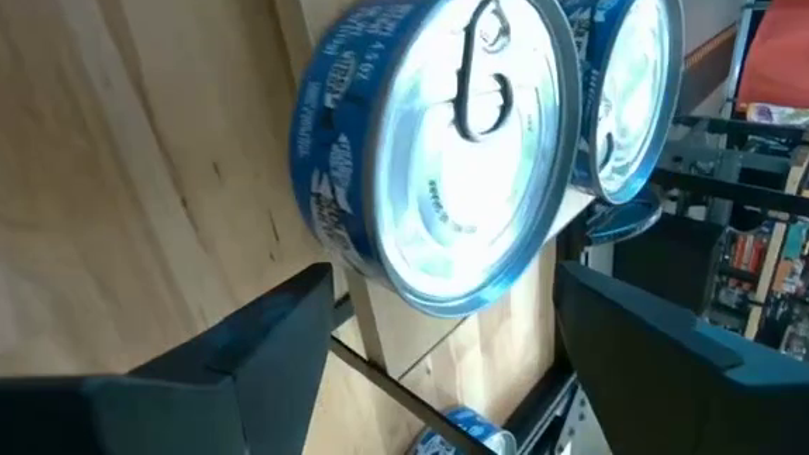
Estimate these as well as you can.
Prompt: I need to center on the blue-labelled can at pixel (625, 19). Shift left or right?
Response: Right

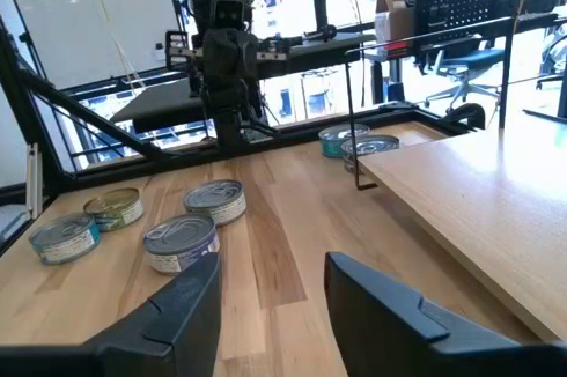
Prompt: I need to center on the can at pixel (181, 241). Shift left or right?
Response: Left

